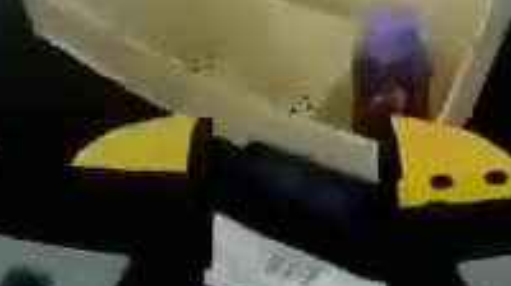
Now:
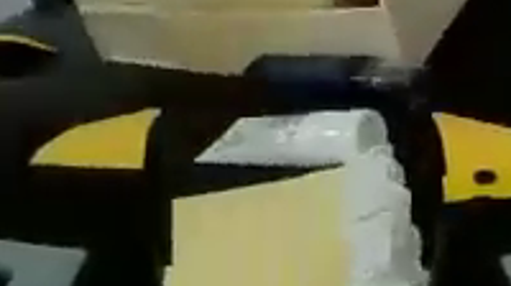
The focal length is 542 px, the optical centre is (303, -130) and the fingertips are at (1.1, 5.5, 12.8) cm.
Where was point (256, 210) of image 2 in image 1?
out of view
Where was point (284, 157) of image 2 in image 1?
out of view
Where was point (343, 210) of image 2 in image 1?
out of view
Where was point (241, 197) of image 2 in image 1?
out of view
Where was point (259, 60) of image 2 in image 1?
[250, 147]
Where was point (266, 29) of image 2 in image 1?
[258, 122]
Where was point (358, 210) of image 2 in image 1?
out of view
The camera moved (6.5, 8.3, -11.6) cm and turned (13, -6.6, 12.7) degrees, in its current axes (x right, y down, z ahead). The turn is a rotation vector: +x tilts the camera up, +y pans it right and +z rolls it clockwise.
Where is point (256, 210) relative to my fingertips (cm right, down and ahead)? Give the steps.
Match in image 1: out of view, so can't triangulate
Depth by eye ≈ 19.9 cm
Right of the camera ≈ -2.0 cm
Down from the camera ≈ 14.6 cm
Offset = (right, down, depth) - fingertips = (-2.0, 14.6, 19.9) - (1.1, 5.5, 12.8) = (-3.1, 9.1, 7.1) cm
Between the fingers? no
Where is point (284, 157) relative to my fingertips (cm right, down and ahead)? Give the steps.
Match in image 1: out of view, so can't triangulate
Depth by eye ≈ 24.0 cm
Right of the camera ≈ -0.9 cm
Down from the camera ≈ 14.1 cm
Offset = (right, down, depth) - fingertips = (-0.9, 14.1, 24.0) - (1.1, 5.5, 12.8) = (-2.0, 8.6, 11.2) cm
Between the fingers? no
